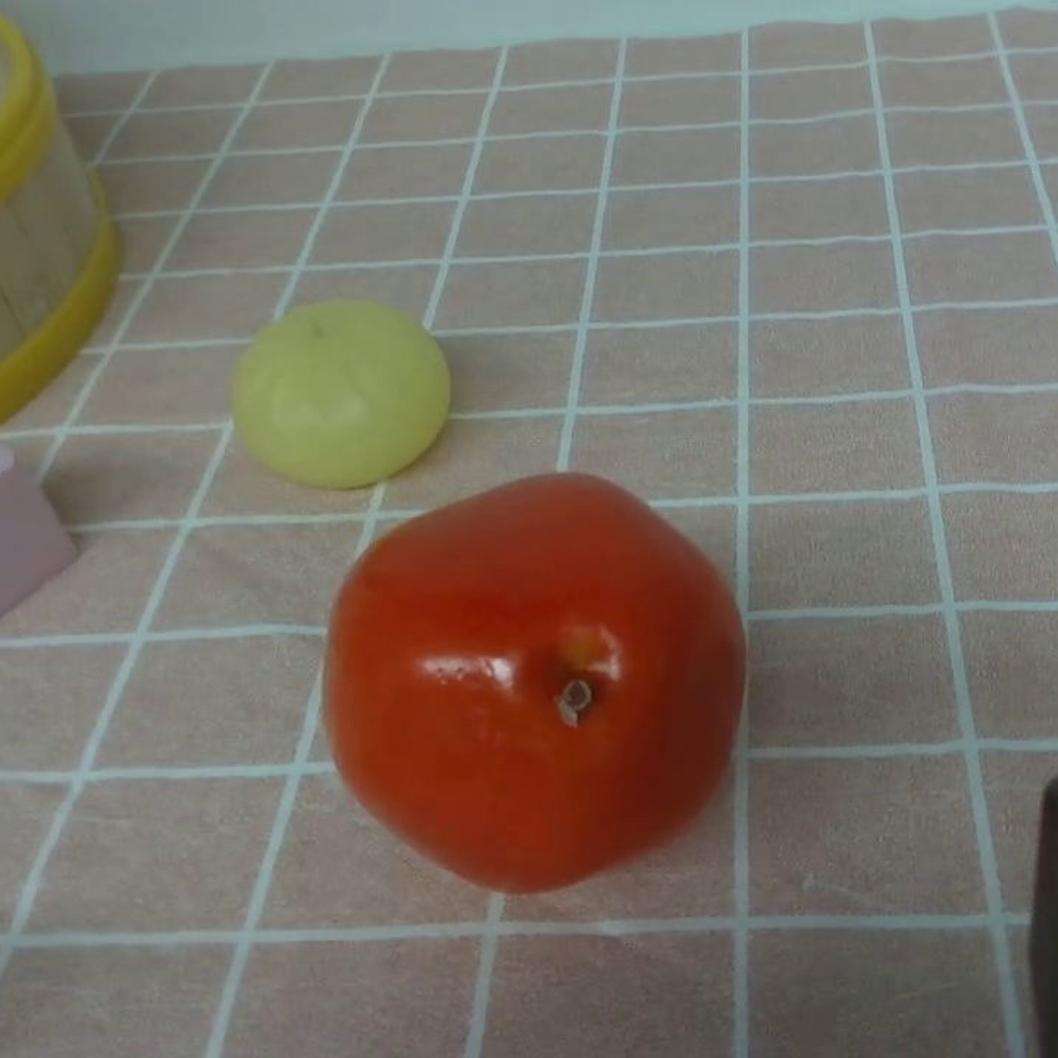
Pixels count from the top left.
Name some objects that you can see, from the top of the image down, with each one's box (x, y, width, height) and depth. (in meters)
light green round object: [232, 300, 219, 189]; 0.337 m
red tomato: [323, 473, 423, 420]; 0.217 m

